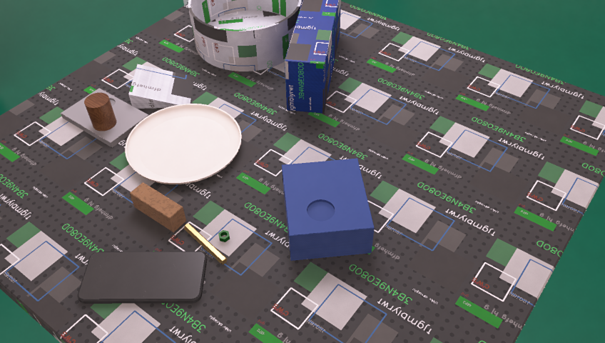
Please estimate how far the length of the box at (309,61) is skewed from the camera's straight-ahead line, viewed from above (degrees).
10
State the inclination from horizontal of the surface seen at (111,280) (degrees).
0
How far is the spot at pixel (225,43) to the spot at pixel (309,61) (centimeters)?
17.8
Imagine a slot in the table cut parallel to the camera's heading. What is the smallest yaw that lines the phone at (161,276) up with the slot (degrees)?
88
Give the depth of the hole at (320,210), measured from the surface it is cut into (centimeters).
0.4
